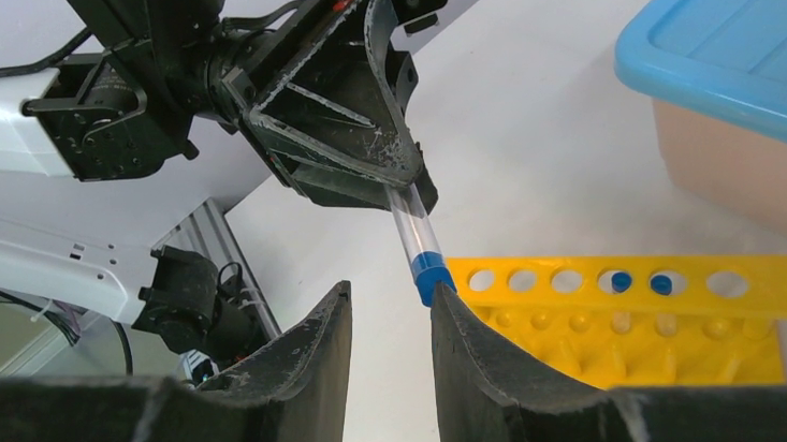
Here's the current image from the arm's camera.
If the items were listed from top to bottom as they appear in the image, would the blue lid at 732,48 come after the blue-capped tube at 407,207?
no
Does the blue lid at 732,48 sit sideways between the blue-capped tube at 407,207 and the image's right edge?
yes
Swinging the camera right or left: which one points it more away from the blue lid at 732,48?
left
A helper must lay a rope straight from the camera to one object. Which requires the longest rope, the blue-capped tube at 407,207 or the blue lid at 732,48?
the blue lid
Would a camera move just long enough to touch the blue-capped tube at 407,207 be too short to touch the blue lid at 732,48?
yes
